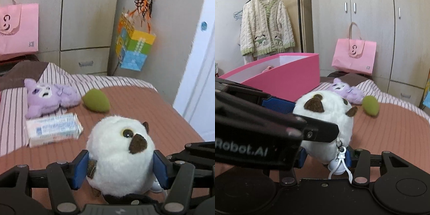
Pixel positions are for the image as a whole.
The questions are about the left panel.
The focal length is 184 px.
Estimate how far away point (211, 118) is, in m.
0.93
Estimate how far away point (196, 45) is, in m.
0.60
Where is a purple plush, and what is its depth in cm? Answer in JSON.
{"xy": [51, 99], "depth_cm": 29.8}
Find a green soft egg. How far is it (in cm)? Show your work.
Position in the image: (96, 102)
Endpoints: (86, 92), (107, 112)
Span in pixels = √((107 − 86)² + (112 − 92)²) = 29 px
True span ≈ 5.4 cm
Distance from the camera = focal length × true span / span in pixels = 184 × 5.4 / 29 = 34.3 cm
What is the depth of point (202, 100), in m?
0.80
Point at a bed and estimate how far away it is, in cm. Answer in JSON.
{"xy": [142, 107], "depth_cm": 37.9}
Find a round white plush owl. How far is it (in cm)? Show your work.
Position in the image: (117, 157)
Endpoints: (89, 159), (153, 151)
Span in pixels = √((153 − 89)² + (159 − 151)²) = 64 px
True span ≈ 5.1 cm
Distance from the camera = focal length × true span / span in pixels = 184 × 5.1 / 64 = 14.7 cm
